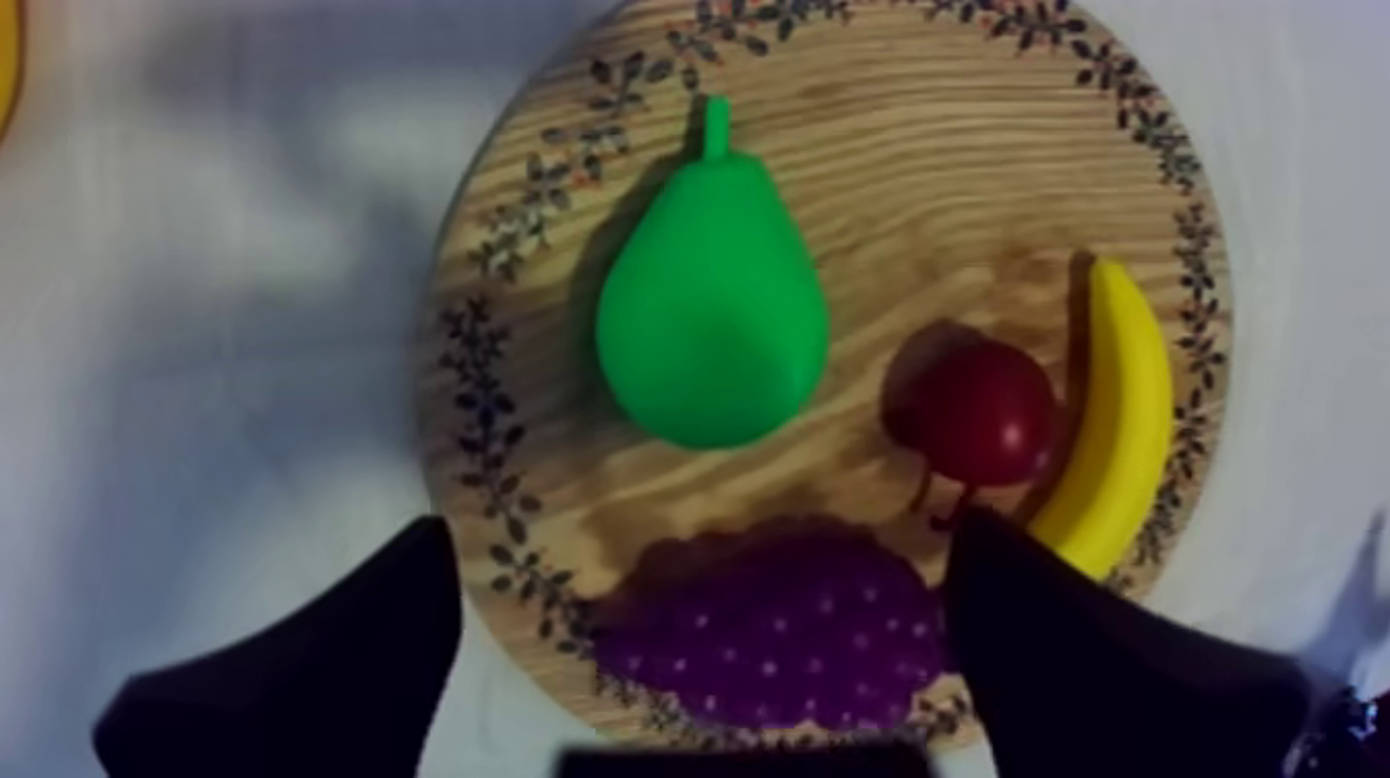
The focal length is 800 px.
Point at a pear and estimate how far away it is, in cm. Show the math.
Position in the image: (712, 303)
Edge pixels: (651, 433), (785, 205)
Apparent size = √((785 - 651)² + (433 - 205)²) = 264 px
Real size ≈ 8.0 cm
Depth = focal length · real size / apparent size = 800 · 8.0 / 264 = 24.2 cm
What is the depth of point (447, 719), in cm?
28.9
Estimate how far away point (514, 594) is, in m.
0.275
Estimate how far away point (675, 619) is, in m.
0.261
